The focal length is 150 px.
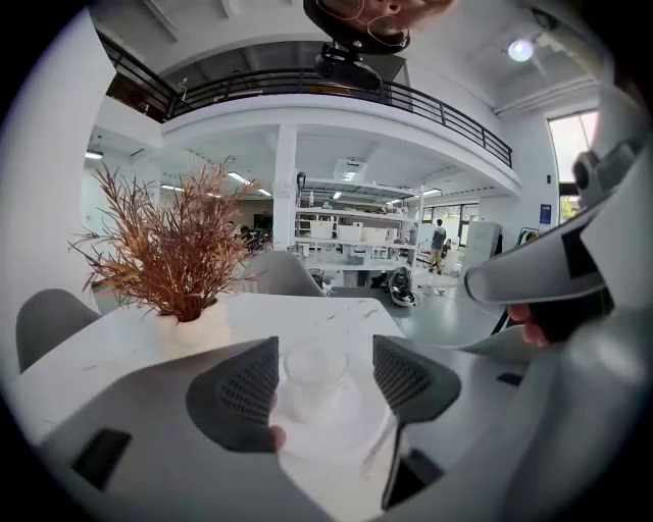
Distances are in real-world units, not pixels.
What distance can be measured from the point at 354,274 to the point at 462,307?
1.778 m

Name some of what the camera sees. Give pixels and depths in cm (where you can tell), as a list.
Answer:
- dish (351, 410)
- white pot (194, 329): 14.2 cm
- cup (314, 370)

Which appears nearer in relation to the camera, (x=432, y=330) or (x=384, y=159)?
(x=432, y=330)

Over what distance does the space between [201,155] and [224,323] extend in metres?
4.341

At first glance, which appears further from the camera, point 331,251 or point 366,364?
point 331,251

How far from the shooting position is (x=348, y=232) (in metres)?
2.167

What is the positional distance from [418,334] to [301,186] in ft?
7.321

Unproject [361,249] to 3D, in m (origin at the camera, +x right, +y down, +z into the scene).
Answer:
(0.516, -0.176, 2.252)

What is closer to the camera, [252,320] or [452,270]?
[252,320]

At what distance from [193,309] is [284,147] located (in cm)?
226.0

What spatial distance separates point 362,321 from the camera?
1.058 feet

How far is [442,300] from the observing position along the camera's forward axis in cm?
203.0

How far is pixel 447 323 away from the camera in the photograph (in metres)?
1.428

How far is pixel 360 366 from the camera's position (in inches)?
8.08

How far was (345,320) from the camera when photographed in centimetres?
32.5

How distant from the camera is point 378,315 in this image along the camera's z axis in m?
0.345

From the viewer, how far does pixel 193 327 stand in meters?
0.141

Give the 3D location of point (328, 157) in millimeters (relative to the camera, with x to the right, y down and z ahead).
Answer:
(27, -2347, 3112)
